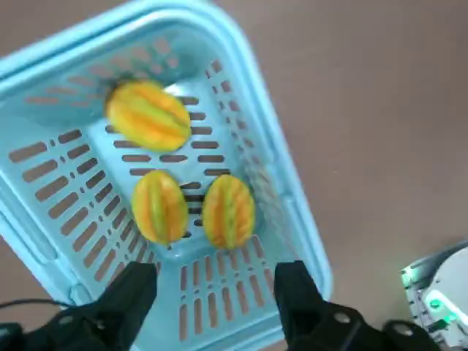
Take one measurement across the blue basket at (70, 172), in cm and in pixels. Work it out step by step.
Real size ≈ 23.4 cm
Edges: (9, 243), (284, 142)
Size in pixels = √((284 - 9)² + (243 - 142)²) = 293 px
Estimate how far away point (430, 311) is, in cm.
51.2
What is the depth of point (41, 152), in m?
0.269
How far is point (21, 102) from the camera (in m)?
0.222
